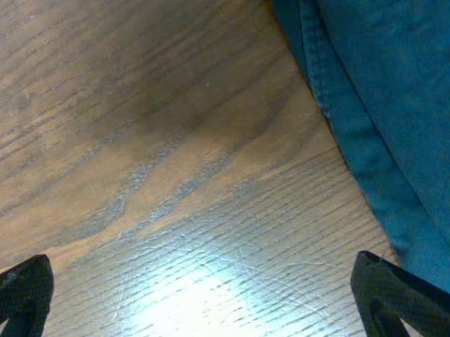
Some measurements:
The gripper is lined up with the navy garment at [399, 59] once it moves 10.1 cm to the right and 5.7 cm up.
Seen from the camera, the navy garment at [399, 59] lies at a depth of 15.3 cm.
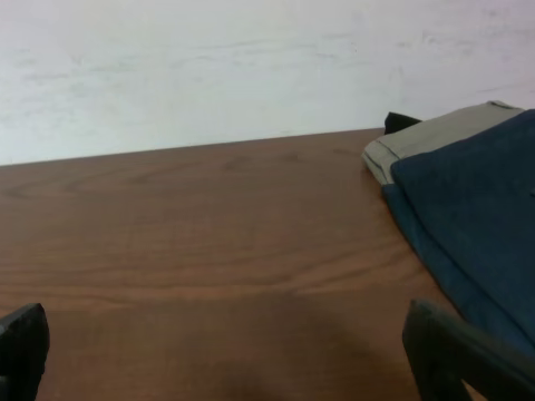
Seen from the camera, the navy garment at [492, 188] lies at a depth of 35.5 cm.
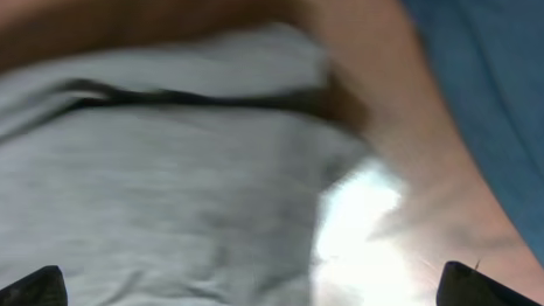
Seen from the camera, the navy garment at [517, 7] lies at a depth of 18.5 cm.
